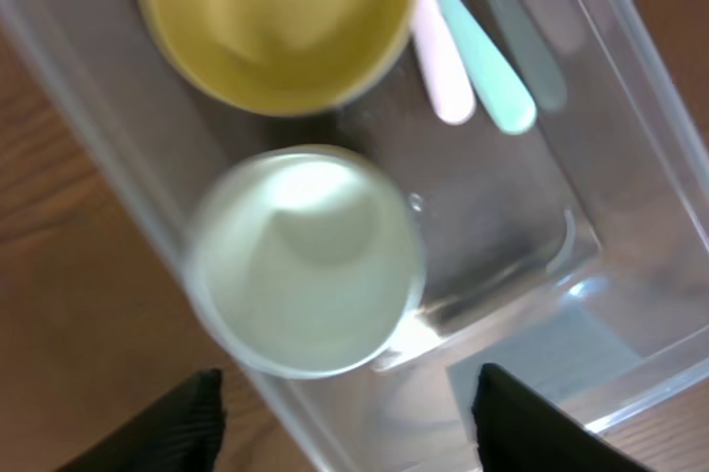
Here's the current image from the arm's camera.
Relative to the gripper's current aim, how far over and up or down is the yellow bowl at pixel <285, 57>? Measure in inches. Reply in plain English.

Translate 1.1 in to the left and 2.3 in up.

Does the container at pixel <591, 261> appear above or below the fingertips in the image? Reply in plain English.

In the image, the container at pixel <591, 261> is above the fingertips.

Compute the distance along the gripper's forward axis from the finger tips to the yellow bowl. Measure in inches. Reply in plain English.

I'd say 6.8 in.

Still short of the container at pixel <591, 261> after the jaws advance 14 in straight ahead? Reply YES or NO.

NO.

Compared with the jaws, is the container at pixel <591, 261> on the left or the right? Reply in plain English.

Right, as far as I can tell.

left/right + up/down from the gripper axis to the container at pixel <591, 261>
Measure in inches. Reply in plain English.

To line the gripper up with the container at pixel <591, 261> in its own frame, it should move 5.9 in to the right and 2.0 in down.

